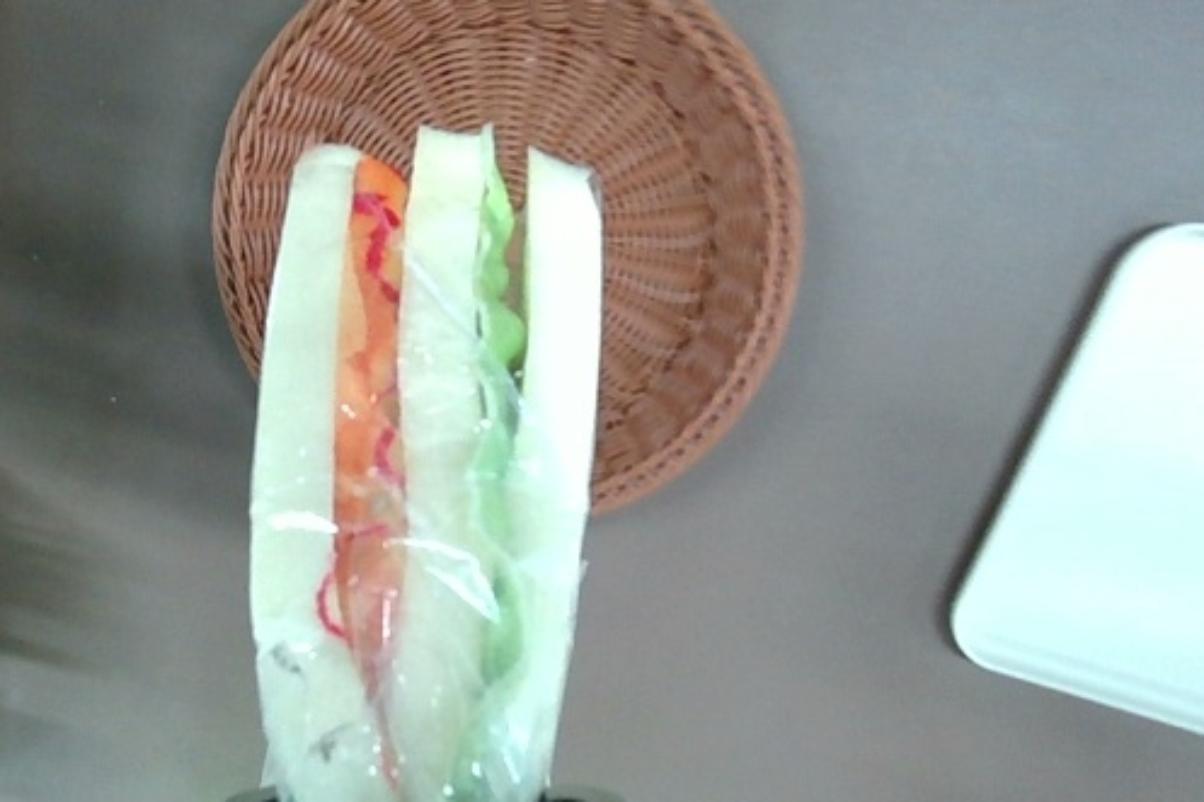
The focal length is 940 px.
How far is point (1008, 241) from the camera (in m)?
0.490
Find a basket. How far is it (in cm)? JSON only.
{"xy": [672, 161], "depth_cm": 48.2}
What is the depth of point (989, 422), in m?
0.519
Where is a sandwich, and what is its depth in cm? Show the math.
Location: (422, 570)
Endpoints: (250, 559), (579, 574)
Span in the image = √((579 − 250)² + (574 − 559)²) = 329 px
True span ≈ 4.1 cm
Depth = focal length × true span ÷ span in the image = 940 × 4.1 ÷ 329 = 11.7 cm
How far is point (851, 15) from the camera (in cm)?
46.7
